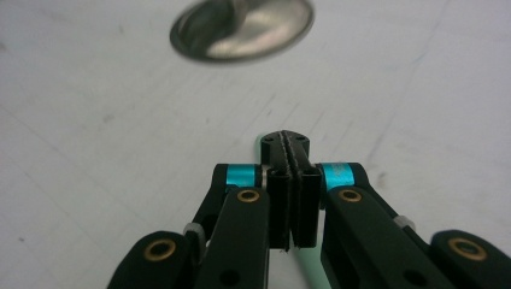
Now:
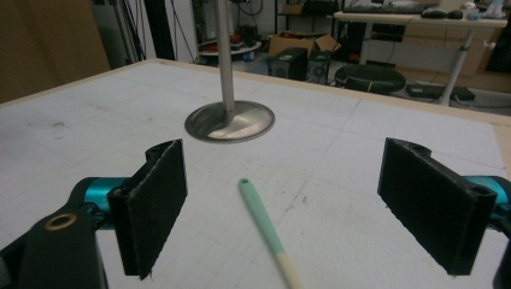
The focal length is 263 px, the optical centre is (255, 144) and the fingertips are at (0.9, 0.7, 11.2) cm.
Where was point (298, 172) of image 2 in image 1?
[364, 119]
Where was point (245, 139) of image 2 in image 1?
[265, 55]
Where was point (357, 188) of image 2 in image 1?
[488, 153]
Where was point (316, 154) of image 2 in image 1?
[395, 79]
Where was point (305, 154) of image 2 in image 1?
[374, 80]
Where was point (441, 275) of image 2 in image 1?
out of view
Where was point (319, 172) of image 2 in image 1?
[405, 118]
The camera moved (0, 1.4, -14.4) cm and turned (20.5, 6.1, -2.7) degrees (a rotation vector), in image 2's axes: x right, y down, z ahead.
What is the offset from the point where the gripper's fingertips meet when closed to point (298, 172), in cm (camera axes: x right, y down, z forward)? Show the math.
Match in image 1: (364, 119)
Lens distortion: small
With the camera's turn undone = (364, 119) rotated by (-20.5, -6.1, 2.7) degrees = (334, 219)
Disparity in y = 219 - 172 = 47 px
Pixels from centre = 219 - 144 = 75 px
Depth = (focal length * move down - pixels from centre * move ahead) / disparity = (263 * 1.4 - 75 * (-14.4)) / 47 = (368.2 - (-1080)) / 47 = 1448.2 / 47 = 30.8 cm
Right of the camera = (x - centre x) * depth / focal length = (298 - 255) * 30.8 / 263 = 5.0 cm
Down from the camera = (y - centre y) * depth / focal length = (172 - 144) * 30.8 / 263 = 3.3 cm
Offset = (right, down, depth) - fingertips = (5.0, 3.3, 30.8) - (0.9, 0.7, 11.2) = (4.1, 2.6, 19.6) cm
If I closed now, would that point be between the fingertips? no
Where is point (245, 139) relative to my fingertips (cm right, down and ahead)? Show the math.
Match in image 1: (265, 55)
Lens distortion: small
With the camera's turn undone = (265, 55) rotated by (-20.5, -6.1, 2.7) degrees = (239, 152)
Disparity in y = 152 - 139 = 13 px
Pixels from centre = 152 - 144 = 8 px
Depth = (focal length * move down - pixels from centre * move ahead) / disparity = (263 * 1.4 - 8 * (-14.4)) / 13 = (368.2 - (-115.2)) / 13 = 483.4 / 13 = 37.2 cm
Right of the camera = (x - centre x) * depth / focal length = (245 - 255) * 37.2 / 263 = -1.4 cm
Down from the camera = (y - centre y) * depth / focal length = (139 - 144) * 37.2 / 263 = -0.7 cm
Offset = (right, down, depth) - fingertips = (-1.4, -0.7, 37.2) - (0.9, 0.7, 11.2) = (-2.3, -1.4, 26.0) cm
If I closed now, would that point be between the fingertips? no
